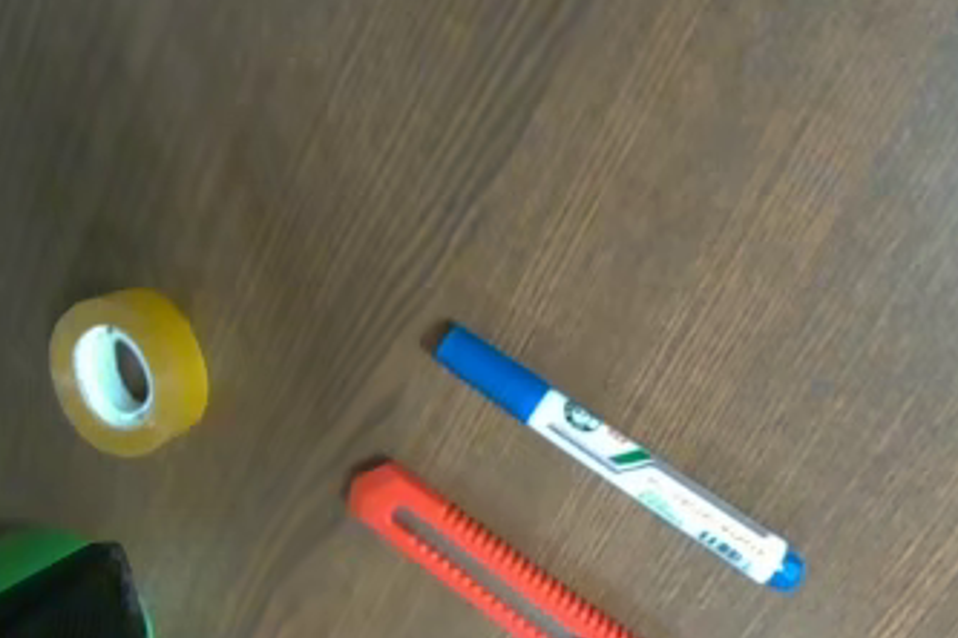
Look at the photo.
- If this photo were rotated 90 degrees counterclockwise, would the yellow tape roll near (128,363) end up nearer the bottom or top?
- bottom
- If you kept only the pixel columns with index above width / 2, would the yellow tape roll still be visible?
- no
